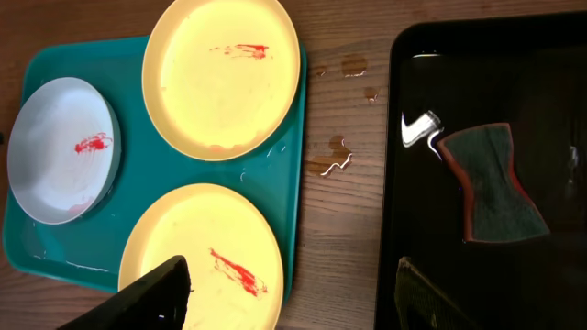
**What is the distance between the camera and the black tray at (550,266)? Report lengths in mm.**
Somewhere near 230 millimetres.

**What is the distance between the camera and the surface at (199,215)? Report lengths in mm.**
Somewhere near 317 millimetres.

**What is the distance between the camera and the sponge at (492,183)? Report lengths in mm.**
Somewhere near 222 millimetres.

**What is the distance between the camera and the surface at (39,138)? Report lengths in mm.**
Somewhere near 406 millimetres.

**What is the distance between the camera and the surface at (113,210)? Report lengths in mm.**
Somewhere near 364 millimetres.

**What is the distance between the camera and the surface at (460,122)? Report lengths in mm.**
Somewhere near 256 millimetres.

